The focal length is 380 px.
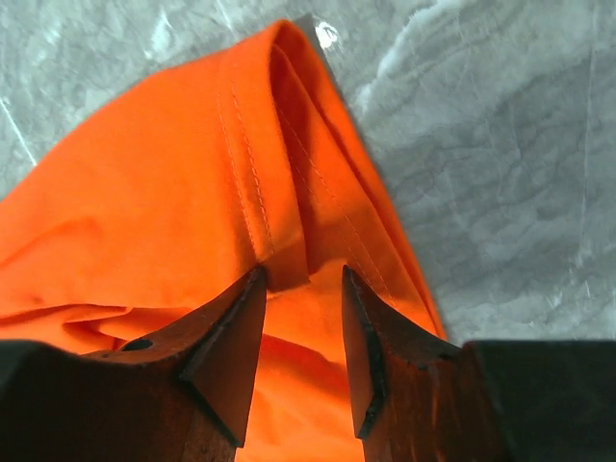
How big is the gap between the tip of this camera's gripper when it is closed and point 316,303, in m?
0.015

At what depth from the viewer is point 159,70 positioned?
0.134 metres

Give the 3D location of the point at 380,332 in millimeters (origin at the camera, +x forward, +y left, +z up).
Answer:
(82, -14, -23)

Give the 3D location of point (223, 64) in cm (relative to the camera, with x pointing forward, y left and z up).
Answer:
(11.6, 2.8, 5.1)

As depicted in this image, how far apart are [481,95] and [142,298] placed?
158mm

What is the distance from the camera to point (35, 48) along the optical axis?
0.146m

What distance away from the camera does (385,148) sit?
0.401 feet

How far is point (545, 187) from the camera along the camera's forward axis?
0.370ft

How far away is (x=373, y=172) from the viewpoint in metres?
0.125

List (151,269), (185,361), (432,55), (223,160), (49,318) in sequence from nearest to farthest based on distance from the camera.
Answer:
(185,361), (432,55), (223,160), (151,269), (49,318)

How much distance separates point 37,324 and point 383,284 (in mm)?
181

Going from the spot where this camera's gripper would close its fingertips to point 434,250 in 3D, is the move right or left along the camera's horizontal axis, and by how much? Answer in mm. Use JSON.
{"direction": "right", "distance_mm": 48}

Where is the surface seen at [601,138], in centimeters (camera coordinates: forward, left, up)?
(10.2, -7.8, 2.5)

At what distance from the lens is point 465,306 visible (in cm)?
14.3

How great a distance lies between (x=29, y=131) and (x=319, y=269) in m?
0.146

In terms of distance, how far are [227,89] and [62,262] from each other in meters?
0.125

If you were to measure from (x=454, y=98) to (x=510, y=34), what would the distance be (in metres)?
0.020

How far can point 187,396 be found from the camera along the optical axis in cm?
6.3

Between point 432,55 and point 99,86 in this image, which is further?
point 99,86

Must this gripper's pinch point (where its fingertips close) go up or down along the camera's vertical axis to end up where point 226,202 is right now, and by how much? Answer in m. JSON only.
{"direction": "up", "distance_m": 0.028}

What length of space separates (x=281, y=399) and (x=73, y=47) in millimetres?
172

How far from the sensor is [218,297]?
0.358 ft

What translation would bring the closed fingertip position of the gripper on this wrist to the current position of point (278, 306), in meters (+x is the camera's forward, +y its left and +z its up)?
(0.012, 0.010, -0.015)

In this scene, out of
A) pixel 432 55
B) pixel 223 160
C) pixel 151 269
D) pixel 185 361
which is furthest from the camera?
pixel 151 269

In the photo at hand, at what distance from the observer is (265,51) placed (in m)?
0.108

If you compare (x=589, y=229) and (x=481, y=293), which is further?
(x=481, y=293)

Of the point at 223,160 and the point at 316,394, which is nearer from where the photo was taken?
the point at 223,160
